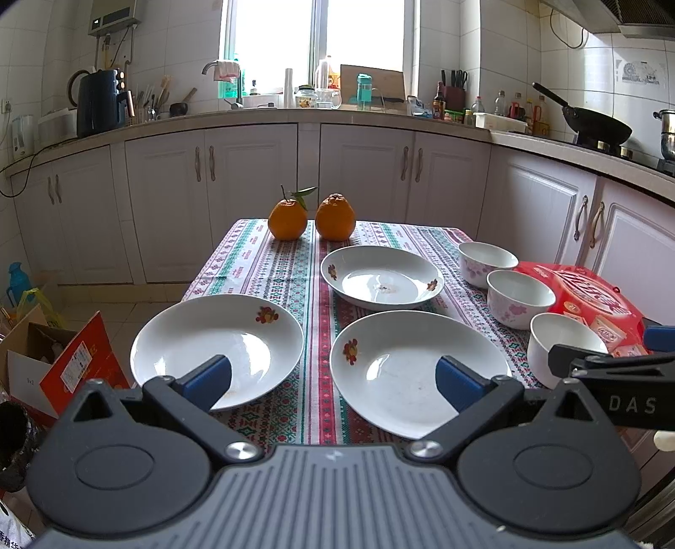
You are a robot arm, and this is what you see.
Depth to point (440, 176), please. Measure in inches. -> 48.3 inches
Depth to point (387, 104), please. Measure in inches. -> 55.5 inches
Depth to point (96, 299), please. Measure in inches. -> 51.2 inches
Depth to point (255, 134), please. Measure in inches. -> 42.2 inches
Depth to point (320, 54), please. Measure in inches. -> 54.7 inches
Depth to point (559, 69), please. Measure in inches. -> 40.8 inches
